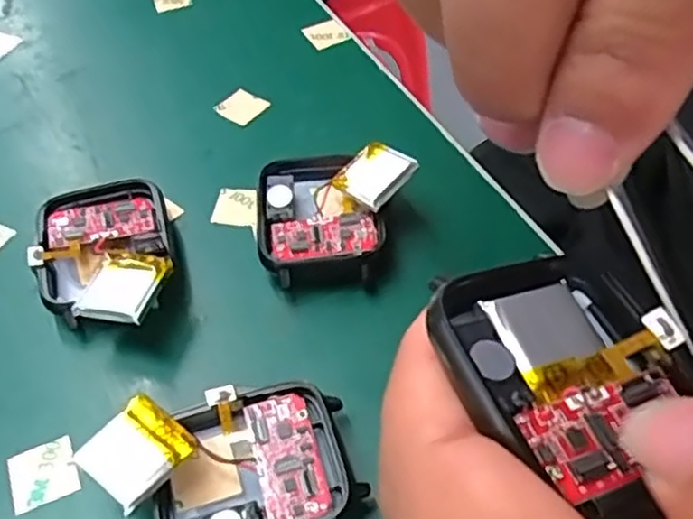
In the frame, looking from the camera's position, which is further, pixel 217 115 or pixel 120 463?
pixel 217 115

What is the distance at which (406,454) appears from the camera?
9.8 cm

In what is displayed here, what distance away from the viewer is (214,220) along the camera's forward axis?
0.220 meters

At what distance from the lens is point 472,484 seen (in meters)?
0.090

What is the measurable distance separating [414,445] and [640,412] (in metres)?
0.033

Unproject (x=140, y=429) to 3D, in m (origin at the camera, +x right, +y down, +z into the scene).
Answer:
(-0.046, 0.038, 0.157)

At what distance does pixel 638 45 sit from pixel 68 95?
0.736 feet

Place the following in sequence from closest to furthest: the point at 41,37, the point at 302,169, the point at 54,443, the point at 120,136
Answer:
1. the point at 54,443
2. the point at 302,169
3. the point at 120,136
4. the point at 41,37

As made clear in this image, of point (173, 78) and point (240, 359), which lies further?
point (173, 78)

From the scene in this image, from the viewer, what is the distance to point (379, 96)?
25.5 cm

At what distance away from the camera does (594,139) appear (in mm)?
106

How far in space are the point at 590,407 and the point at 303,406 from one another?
78mm

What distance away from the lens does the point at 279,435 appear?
16.4cm

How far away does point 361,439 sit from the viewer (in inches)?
6.75

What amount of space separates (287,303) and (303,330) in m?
0.010

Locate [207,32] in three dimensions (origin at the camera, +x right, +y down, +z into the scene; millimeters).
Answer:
(-57, -93, 288)

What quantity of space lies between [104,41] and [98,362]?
0.501ft

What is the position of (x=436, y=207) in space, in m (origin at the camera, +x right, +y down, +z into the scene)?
(0.028, -0.016, 0.222)

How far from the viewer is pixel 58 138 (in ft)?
0.808

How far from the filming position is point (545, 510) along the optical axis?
0.277 feet

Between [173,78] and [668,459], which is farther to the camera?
[173,78]

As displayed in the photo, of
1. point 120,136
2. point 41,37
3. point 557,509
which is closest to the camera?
point 557,509

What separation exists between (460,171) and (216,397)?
0.111 metres
